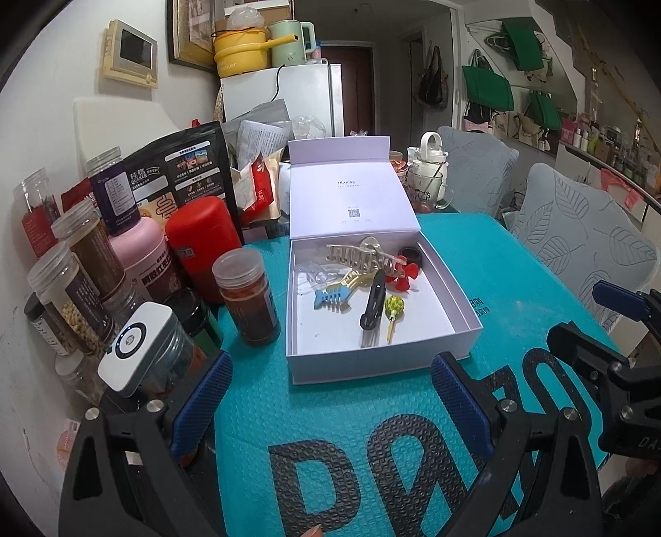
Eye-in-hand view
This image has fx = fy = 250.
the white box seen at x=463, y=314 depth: 28.9 cm
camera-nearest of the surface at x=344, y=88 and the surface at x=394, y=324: the surface at x=394, y=324
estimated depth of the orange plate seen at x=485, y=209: no orange plate in this image
